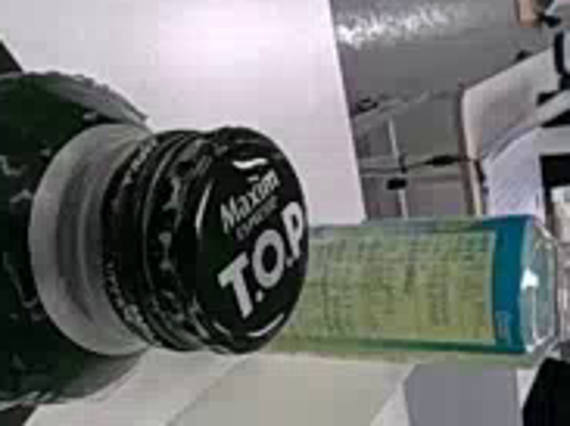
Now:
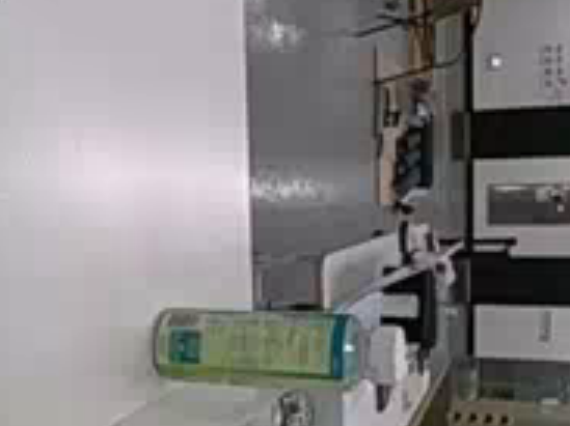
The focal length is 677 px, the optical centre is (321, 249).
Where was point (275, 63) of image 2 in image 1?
out of view
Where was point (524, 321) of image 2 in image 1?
out of view
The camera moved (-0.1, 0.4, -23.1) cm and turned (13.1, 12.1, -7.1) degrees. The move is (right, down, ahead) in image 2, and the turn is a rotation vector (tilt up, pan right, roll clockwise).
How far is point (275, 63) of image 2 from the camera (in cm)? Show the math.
In image 1: out of view, so can't triangulate
Estimated depth ≈ 313.6 cm
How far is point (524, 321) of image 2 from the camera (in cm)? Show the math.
In image 1: out of view, so can't triangulate
Estimated depth ≈ 764.8 cm
